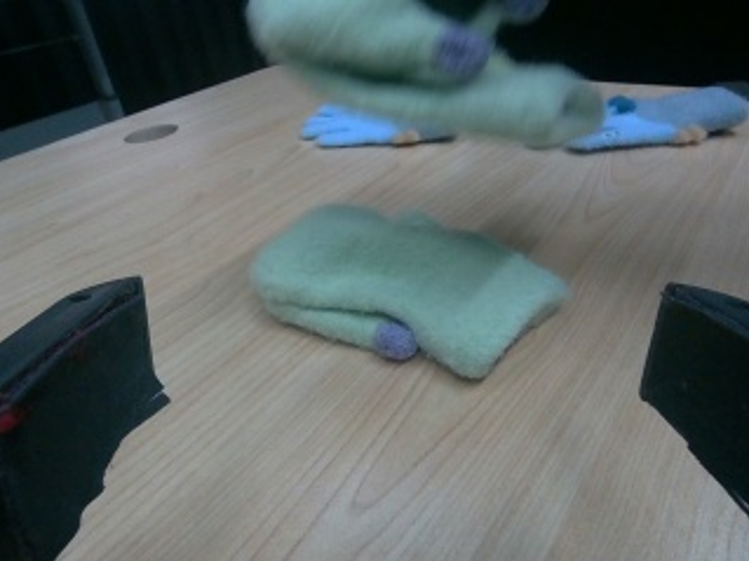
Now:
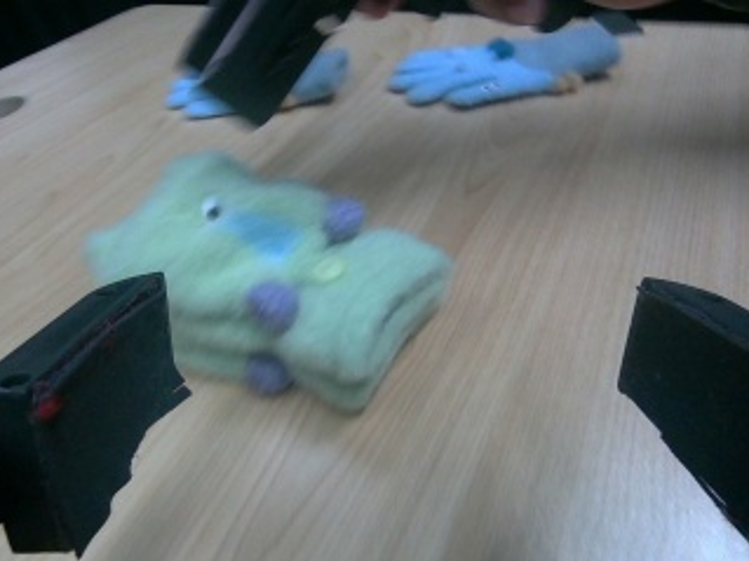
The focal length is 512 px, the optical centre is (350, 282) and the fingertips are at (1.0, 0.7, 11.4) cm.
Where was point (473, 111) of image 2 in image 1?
[591, 154]
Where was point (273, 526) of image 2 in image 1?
[397, 467]
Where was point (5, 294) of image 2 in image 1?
[157, 264]
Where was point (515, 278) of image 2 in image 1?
[638, 292]
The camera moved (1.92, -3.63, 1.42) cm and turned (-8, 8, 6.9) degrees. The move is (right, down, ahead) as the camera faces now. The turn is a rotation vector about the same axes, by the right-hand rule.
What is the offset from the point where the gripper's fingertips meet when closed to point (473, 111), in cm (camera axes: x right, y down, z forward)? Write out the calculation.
Match in image 1: (591, 154)
Lens distortion: small
Corrected for the turn = (591, 154) rotated by (8, -8, -6.9) degrees = (497, 60)
Disparity in y = 60 - 111 = -51 px
Pixels from centre = 60 - 282 = -222 px
Depth = (focal length · move down - pixels from centre · move ahead) / disparity = (512 · (-3.63) - (-222) · 1.42) / (-51) = (-1858.56 - (-315.24)) / (-51) = -1543.32 / (-51) = 30.3 cm
Right of the camera = (x - centre x) · depth / focal length = (473 - 350) · 30.3 / 512 = 7.3 cm
Down from the camera = (y - centre y) · depth / focal length = (111 - 282) · 30.3 / 512 = -10.1 cm
Offset = (right, down, depth) - fingertips = (7.3, -10.1, 30.3) - (1.0, 0.7, 11.4) = (6.3, -10.8, 18.9) cm
Between the fingers? no
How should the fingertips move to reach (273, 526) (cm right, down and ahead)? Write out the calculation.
Match in image 1: (397, 467)
Lens distortion: small
Corrected for the turn = (397, 467) rotated by (8, -8, -6.9) degrees = (342, 386)
Disparity in y = 386 - 526 = -140 px
Pixels from centre = 386 - 282 = 104 px
Depth = (focal length · move down - pixels from centre · move ahead) / disparity = (512 · (-3.63) - 104 · 1.42) / (-140) = (-1858.56 - 147.68) / (-140) = -2006.24 / (-140) = 14.3 cm
Right of the camera = (x - centre x) · depth / focal length = (273 - 350) · 14.3 / 512 = -2.2 cm
Down from the camera = (y - centre y) · depth / focal length = (526 - 282) · 14.3 / 512 = 6.8 cm
Offset = (right, down, depth) - fingertips = (-2.2, 6.8, 14.3) - (1.0, 0.7, 11.4) = (-3.2, 6.1, 2.9) cm
Between the fingers? no
